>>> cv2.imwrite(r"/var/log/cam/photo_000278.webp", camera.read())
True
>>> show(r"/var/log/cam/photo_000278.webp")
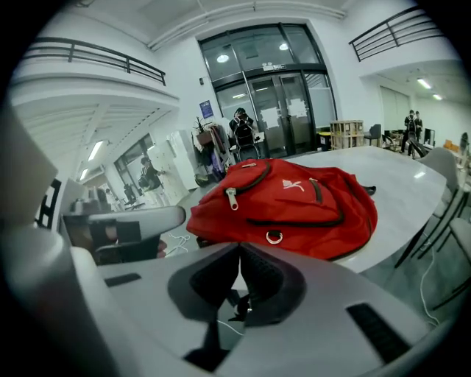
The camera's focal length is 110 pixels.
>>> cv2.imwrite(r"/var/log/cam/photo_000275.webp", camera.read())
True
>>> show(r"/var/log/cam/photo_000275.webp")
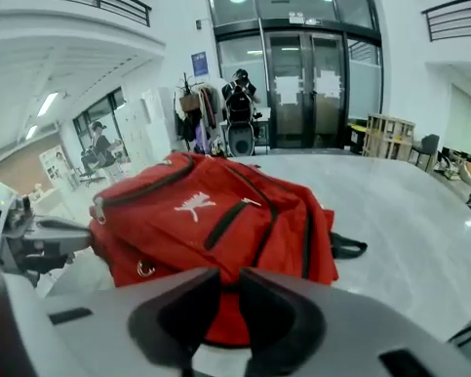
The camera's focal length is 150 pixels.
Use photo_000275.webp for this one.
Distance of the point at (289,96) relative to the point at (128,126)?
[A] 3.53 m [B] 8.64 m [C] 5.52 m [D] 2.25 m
[A] 3.53 m

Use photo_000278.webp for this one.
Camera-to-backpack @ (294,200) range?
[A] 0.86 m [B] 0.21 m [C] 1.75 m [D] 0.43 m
[B] 0.21 m

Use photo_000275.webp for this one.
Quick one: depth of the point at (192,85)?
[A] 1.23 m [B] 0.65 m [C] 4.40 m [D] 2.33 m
[D] 2.33 m

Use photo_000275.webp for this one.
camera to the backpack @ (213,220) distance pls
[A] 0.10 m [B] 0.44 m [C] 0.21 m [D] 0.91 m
[C] 0.21 m

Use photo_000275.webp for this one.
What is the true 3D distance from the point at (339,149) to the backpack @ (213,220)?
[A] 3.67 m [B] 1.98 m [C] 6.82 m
[A] 3.67 m

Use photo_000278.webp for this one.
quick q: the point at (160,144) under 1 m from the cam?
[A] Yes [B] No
[B] No

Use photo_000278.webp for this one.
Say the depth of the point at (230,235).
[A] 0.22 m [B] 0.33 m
[A] 0.22 m

